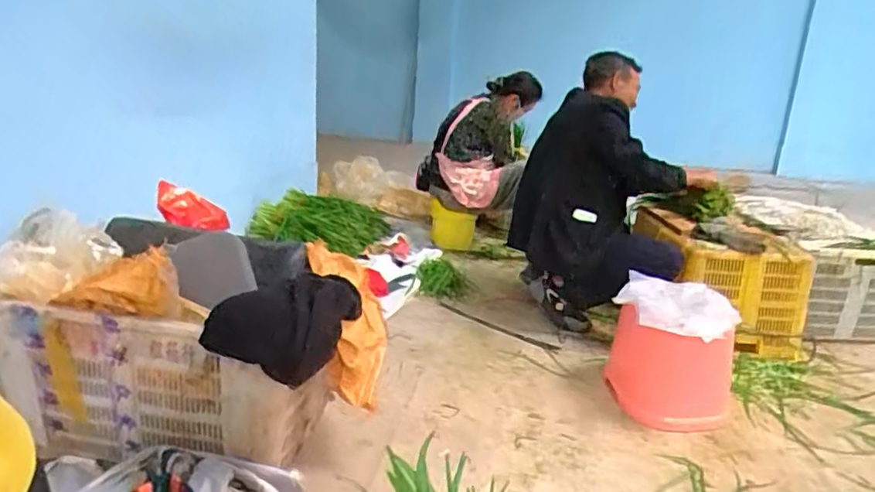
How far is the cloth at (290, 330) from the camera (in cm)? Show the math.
Endpoints: (217, 304), (333, 356)
True size: about 24.5 cm
Size in the image = sqrt((333 - 217)^2 + (356 - 304)^2) = 127 px
Focal length: about 610 px
Depth = focal length * true size / size in the image = 610 * 24.5 / 127 = 117.7 cm
